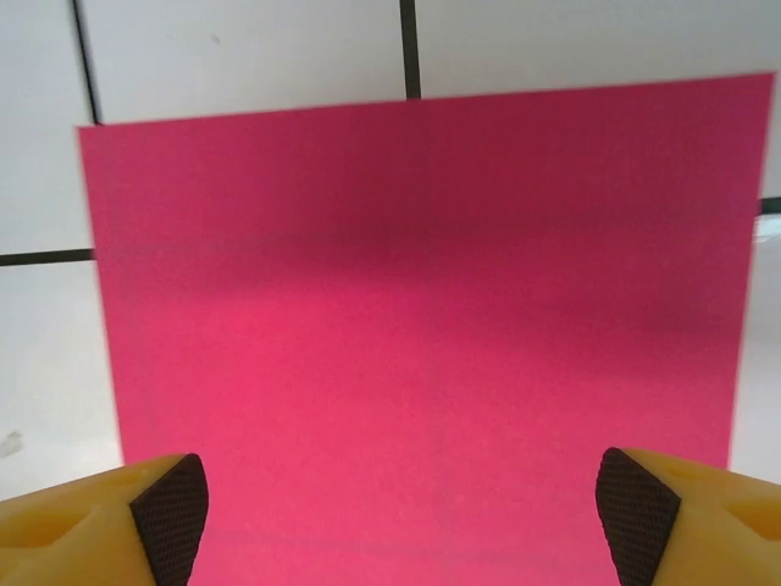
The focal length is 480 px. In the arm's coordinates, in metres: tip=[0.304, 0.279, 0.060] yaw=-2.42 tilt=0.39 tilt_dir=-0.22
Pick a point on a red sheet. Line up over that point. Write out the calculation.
Red sheet: at (399, 314)
Where the gripper would land: (439, 391)
Error right in the image: about -0.011 m
Error up in the image: about 0.023 m
Image right, in the arm's axes = (cos(yaw), sin(yaw)) = (cos(-2.42), sin(-2.42)) = (-0.751, -0.661)
Image up, in the arm's axes = (-sin(yaw), cos(yaw)) = (0.661, -0.751)
Move = error right * image right + error up * image up = -0.011 * (-0.751, -0.661) + 0.023 * (0.661, -0.751) = (0.023, -0.010) m
Target = tip + move = (0.304, 0.279) + (0.023, -0.010) = (0.327, 0.269) m
Length of the move = sqrt(0.023^2 + (-0.010)^2) = 0.025 m
Lined up before moving (within 0.02 m)? 0.025 >= 0.02, so no
